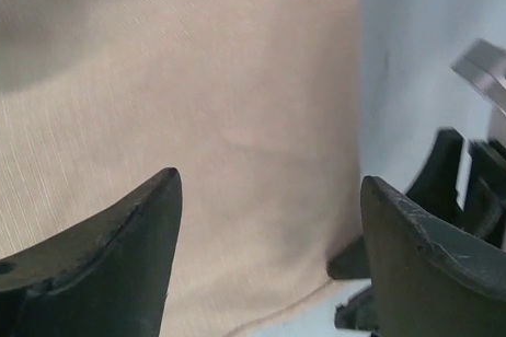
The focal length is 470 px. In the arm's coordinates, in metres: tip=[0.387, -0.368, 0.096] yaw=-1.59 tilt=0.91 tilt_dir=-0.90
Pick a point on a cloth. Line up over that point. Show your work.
Cloth: at (61, 60)
Going straight down, the gripper lands at: (139, 124)
Error right in the image ≈ -0.029 m
Error up in the image ≈ 0.032 m
Image right, in the arm's axes = (cos(yaw), sin(yaw)) = (cos(-1.59), sin(-1.59)) = (-0.019, -1.000)
Image up, in the arm's axes = (-sin(yaw), cos(yaw)) = (1.000, -0.019)
Move = error right * image right + error up * image up = -0.029 * (-0.019, -1.000) + 0.032 * (1.000, -0.019) = (0.033, 0.028) m
Target = tip + move = (0.387, -0.368) + (0.033, 0.028) = (0.420, -0.340) m
Length of the move = sqrt(0.033^2 + 0.028^2) = 0.043 m
Already lined up (within 0.02 m)? 0.043 >= 0.02, so no
